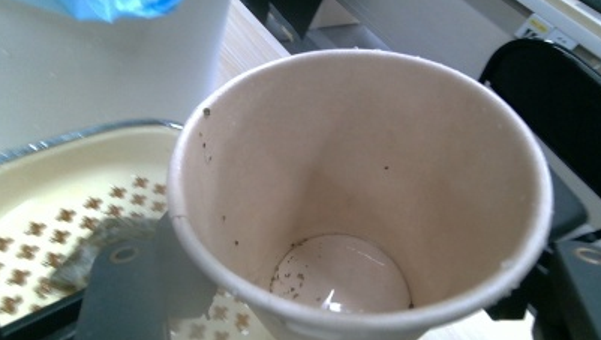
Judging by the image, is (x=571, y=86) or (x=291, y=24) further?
(x=291, y=24)

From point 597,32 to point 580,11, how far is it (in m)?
0.081

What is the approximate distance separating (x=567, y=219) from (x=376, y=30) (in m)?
1.133

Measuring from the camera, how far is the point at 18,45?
16.6cm

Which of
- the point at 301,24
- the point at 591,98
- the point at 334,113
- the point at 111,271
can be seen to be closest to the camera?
the point at 111,271

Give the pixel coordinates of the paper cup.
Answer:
[361,190]

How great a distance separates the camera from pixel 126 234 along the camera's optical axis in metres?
0.164

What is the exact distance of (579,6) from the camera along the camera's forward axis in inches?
39.23

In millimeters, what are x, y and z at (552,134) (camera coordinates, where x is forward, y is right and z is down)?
(706, 555, -79)

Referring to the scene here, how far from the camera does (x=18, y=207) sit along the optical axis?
0.152 metres

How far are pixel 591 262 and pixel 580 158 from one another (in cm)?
80.4

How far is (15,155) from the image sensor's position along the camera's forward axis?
0.492 ft

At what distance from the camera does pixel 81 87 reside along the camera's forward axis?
19.5 centimetres

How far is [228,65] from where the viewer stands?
0.439m

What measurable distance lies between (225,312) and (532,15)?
52.79 inches

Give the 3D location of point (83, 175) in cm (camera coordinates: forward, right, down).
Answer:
(17.0, -11.3, 0.3)

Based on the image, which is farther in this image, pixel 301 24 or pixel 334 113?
pixel 301 24

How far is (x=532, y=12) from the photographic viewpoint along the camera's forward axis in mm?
1090
